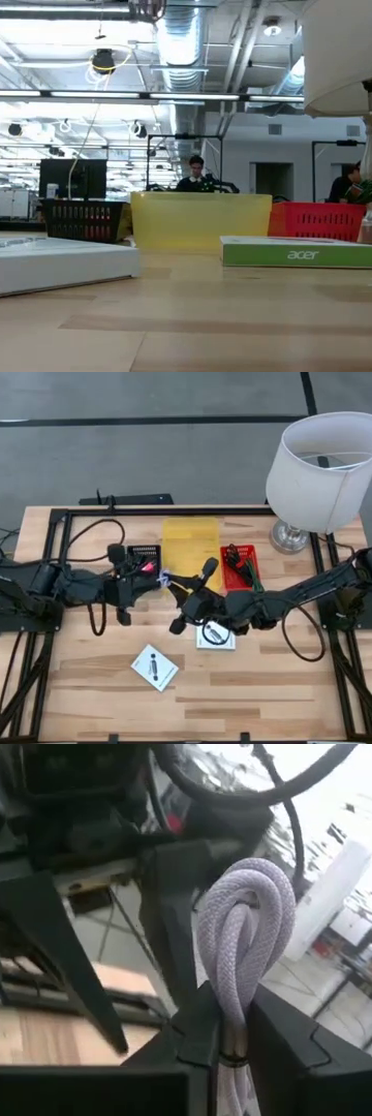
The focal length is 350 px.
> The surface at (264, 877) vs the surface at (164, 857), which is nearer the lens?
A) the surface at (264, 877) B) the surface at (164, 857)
A
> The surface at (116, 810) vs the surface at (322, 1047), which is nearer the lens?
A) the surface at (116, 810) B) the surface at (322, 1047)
B
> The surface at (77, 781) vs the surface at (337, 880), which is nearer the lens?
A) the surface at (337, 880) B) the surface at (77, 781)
B
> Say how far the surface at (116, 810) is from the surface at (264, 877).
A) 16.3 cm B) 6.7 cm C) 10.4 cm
C
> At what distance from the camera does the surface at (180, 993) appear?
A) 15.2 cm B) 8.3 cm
A
